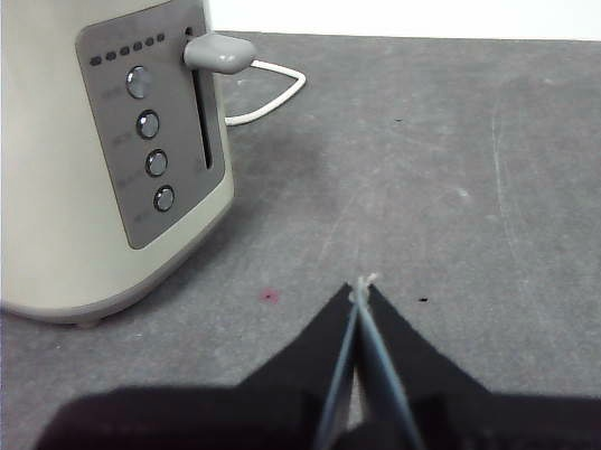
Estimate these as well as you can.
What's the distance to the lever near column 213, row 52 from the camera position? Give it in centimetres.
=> Around 24.2 cm
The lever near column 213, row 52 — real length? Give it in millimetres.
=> Around 32 mm
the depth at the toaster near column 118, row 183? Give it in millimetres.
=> Around 226 mm
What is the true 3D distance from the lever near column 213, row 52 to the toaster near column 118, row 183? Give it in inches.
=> Around 3.0 in
